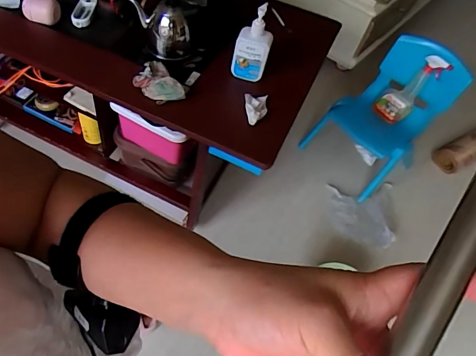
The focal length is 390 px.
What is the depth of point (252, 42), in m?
0.937
